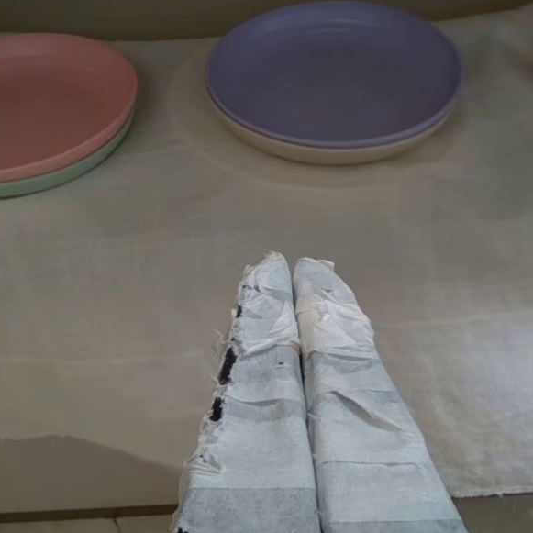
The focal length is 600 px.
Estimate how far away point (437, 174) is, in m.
0.420
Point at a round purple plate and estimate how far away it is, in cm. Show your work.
Position in the image: (332, 76)
Edges: (205, 74), (460, 74)
Span in the image = 460 - 205 = 255 px
Actual span ≈ 19.8 cm
Depth = focal length * actual span / span in the image = 600 * 19.8 / 255 = 46.6 cm
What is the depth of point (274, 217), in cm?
41.0
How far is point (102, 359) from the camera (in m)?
0.429
